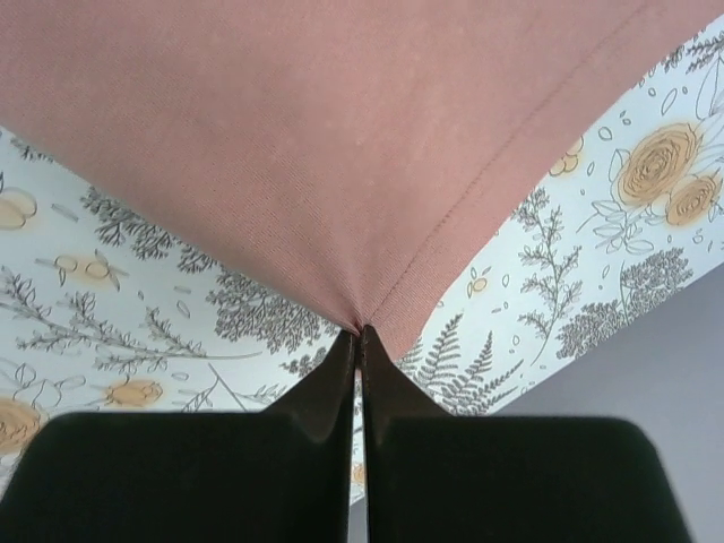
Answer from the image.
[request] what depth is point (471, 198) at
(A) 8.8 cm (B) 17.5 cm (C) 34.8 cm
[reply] B
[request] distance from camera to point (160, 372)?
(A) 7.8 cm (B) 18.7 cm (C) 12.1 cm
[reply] B
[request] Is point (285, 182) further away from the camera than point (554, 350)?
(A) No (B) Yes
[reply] A
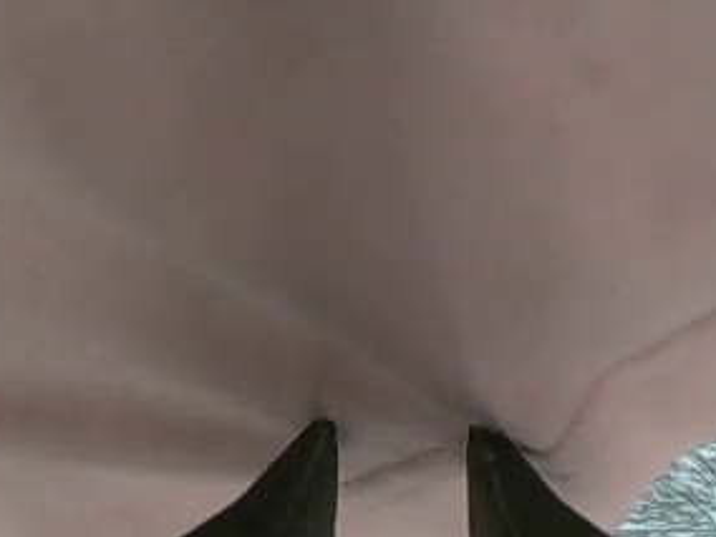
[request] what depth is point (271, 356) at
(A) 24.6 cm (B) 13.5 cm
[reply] B
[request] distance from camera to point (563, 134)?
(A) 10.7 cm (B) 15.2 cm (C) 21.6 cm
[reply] A
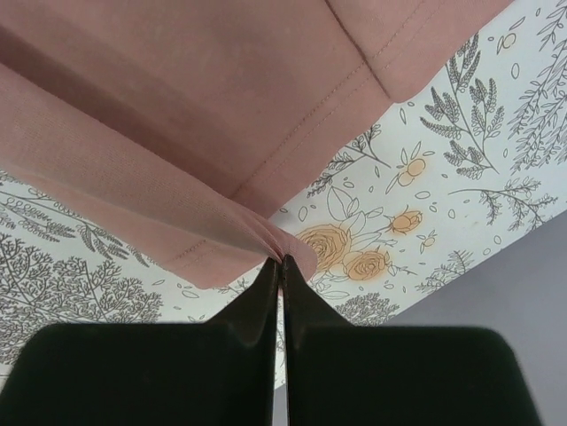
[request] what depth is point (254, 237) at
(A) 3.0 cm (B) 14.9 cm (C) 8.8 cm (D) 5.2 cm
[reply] B
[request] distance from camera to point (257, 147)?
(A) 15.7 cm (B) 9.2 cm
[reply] A
